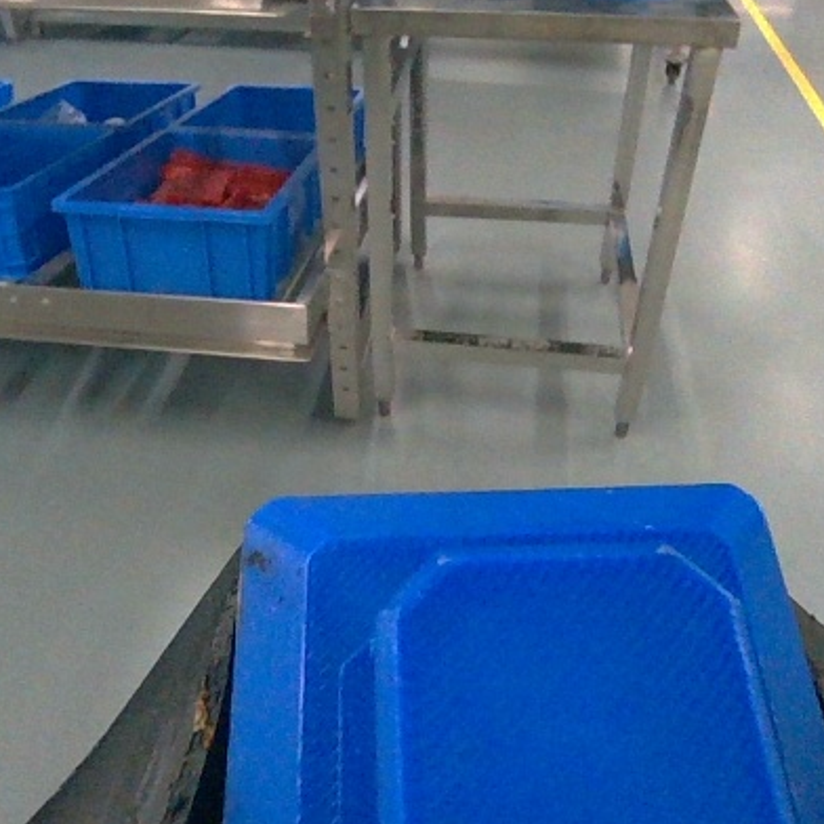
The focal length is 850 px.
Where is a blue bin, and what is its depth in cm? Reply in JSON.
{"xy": [137, 246], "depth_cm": 134.1}
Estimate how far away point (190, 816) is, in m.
0.063
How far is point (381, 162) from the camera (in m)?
1.354
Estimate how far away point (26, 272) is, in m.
1.452
